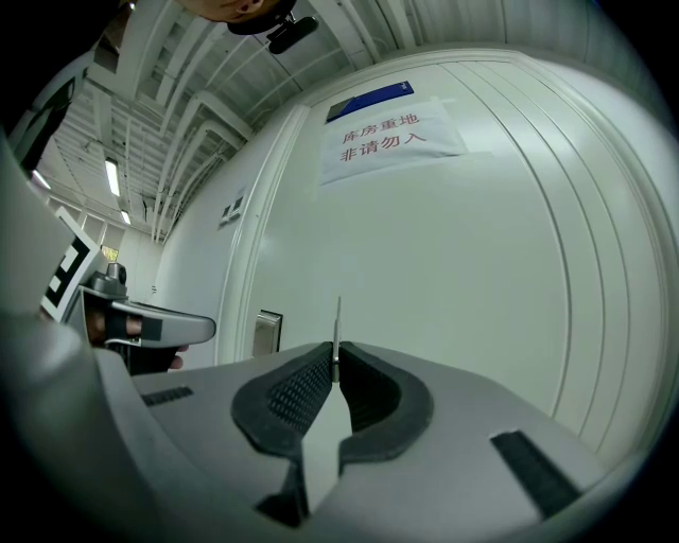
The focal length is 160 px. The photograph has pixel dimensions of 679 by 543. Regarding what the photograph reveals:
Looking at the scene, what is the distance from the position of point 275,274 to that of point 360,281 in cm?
19.5

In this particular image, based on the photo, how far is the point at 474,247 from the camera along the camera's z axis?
0.168 metres

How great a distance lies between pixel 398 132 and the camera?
10.81 inches

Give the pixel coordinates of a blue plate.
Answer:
(368,103)

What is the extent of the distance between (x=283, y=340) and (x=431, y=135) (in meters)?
0.487

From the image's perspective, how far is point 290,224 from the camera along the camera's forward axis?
0.353 metres

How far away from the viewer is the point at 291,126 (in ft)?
1.728

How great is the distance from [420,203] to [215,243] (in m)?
0.743

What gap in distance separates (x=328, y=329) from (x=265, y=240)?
0.912 feet

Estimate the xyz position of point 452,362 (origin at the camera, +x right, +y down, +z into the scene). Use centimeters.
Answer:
(13.3, 11.4, 14.8)

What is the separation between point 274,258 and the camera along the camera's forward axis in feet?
1.142

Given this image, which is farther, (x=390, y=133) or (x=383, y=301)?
(x=390, y=133)

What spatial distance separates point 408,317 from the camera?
0.617 ft

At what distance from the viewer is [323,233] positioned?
29.5 centimetres

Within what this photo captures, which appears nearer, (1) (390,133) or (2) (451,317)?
(2) (451,317)

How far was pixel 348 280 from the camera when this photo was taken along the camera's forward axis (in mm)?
244

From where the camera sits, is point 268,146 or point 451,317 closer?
point 451,317

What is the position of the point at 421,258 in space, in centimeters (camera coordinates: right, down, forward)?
(11.0, -0.9, 20.0)
